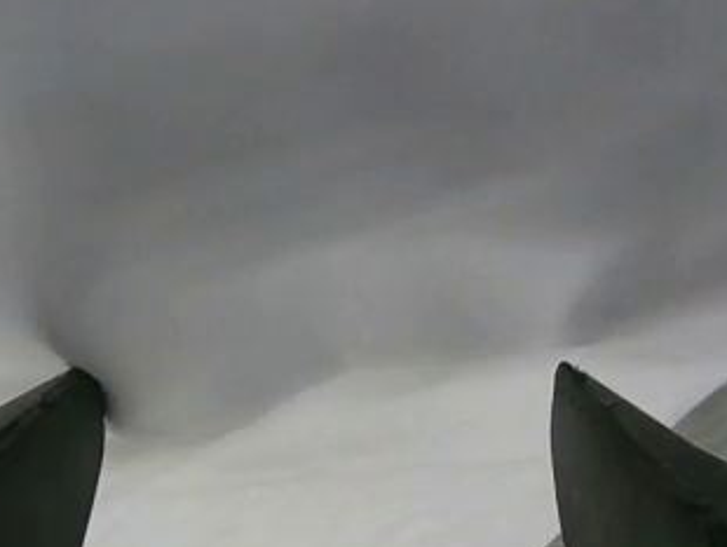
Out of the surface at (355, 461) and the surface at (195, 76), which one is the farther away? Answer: surface at (355, 461)
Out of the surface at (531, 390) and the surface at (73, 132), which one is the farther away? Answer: surface at (531, 390)
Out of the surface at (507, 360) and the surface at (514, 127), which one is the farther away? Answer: surface at (507, 360)
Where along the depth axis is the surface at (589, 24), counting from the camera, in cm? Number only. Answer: 11
